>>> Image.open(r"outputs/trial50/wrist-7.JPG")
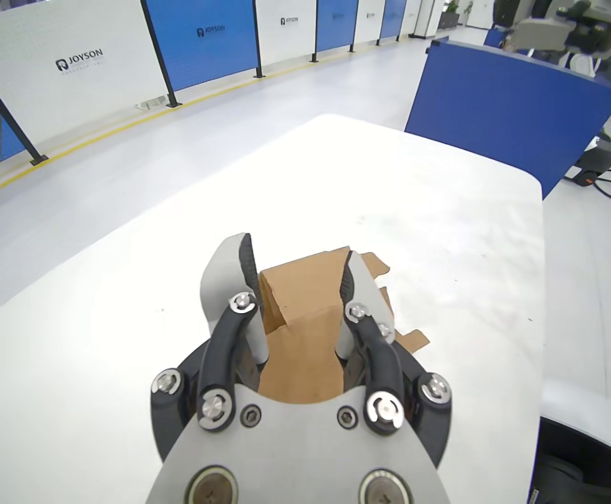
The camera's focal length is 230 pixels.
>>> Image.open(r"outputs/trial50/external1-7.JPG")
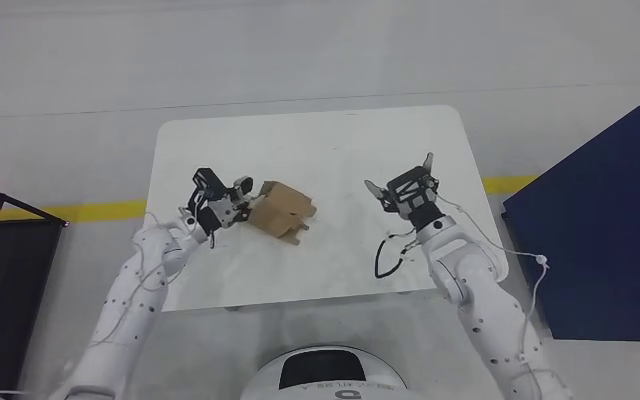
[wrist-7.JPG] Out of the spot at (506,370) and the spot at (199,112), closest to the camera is the spot at (506,370).
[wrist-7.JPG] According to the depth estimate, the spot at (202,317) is 11 inches from the camera.
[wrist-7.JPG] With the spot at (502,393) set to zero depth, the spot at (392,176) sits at 10 inches.
